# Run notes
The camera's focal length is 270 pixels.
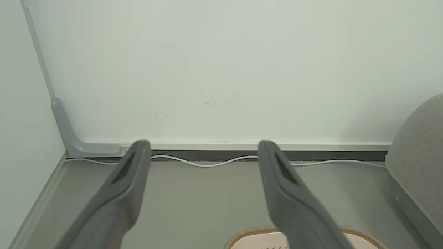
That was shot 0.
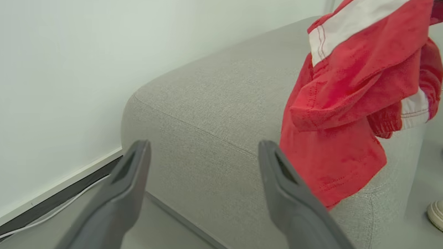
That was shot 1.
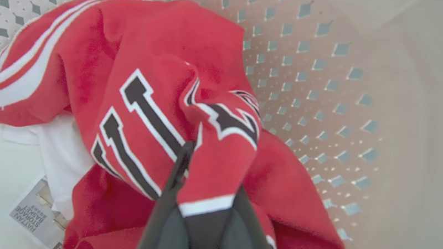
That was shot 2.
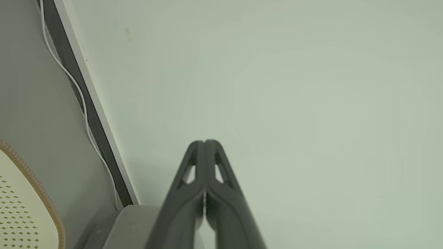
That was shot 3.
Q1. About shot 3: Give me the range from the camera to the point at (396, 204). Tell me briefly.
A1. Maybe 18.9 in.

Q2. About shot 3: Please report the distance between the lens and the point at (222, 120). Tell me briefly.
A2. Depth: 18.3 in.

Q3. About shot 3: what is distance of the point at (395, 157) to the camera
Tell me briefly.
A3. 17.4 in or so.

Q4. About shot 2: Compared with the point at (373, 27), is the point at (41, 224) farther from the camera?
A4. Yes.

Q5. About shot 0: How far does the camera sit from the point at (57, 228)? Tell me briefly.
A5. About 21.1 in.

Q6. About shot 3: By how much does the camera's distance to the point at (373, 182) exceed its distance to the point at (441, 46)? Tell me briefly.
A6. Around 3.4 in, I think.

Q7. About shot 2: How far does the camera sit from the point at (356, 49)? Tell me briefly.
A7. Maybe 4.7 in.

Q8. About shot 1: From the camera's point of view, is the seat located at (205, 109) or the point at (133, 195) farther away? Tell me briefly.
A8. The seat located at (205, 109) lies farther out.

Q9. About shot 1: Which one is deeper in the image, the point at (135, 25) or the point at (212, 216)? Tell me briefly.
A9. The point at (135, 25) lies farther out.

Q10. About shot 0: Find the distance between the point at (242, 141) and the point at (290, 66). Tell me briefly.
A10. approx 9.2 in

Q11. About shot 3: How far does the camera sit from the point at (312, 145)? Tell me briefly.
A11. Its depth is about 18.0 in.

